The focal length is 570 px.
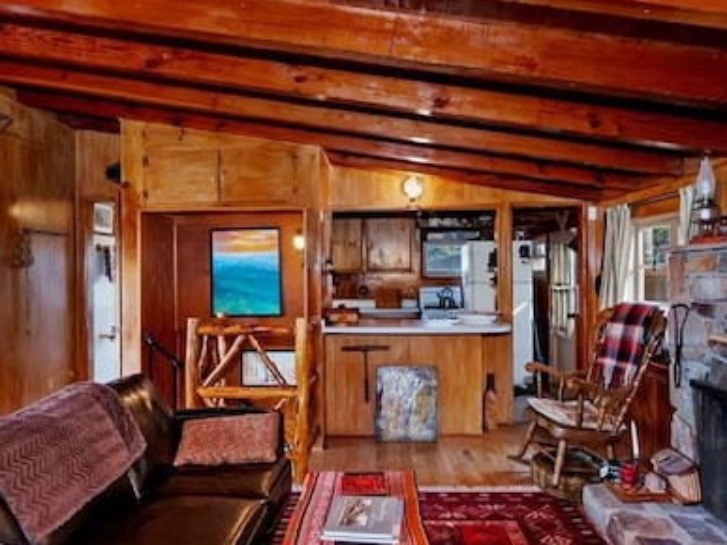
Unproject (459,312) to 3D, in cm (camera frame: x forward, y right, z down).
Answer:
(620, 105, 45)

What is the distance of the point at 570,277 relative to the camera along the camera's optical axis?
672cm

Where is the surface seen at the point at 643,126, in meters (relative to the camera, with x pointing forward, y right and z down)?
(3.01, 1.48, -0.77)

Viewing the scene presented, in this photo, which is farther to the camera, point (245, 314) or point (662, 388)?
point (245, 314)

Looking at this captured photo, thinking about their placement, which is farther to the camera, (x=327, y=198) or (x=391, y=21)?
(x=327, y=198)

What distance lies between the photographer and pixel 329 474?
260 cm

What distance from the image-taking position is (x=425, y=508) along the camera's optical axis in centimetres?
333

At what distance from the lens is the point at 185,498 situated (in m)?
2.41

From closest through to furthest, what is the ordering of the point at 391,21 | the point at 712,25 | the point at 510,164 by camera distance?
1. the point at 712,25
2. the point at 391,21
3. the point at 510,164

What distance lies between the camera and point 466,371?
5.01 metres

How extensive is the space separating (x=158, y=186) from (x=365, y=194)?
189 centimetres

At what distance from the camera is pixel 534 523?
10.2ft

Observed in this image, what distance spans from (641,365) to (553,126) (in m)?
1.59

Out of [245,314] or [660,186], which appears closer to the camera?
[660,186]

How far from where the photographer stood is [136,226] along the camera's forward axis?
15.1 feet

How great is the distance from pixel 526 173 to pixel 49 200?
433cm

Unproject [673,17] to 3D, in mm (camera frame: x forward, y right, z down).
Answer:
(1804, 981, -803)

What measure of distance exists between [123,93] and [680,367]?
3.92 meters

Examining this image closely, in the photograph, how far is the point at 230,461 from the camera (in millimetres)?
2870

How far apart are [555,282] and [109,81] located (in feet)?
17.8

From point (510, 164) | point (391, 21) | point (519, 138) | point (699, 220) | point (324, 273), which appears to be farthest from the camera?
point (324, 273)

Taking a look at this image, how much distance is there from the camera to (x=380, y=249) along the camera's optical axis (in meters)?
7.22

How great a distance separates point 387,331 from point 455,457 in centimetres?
122
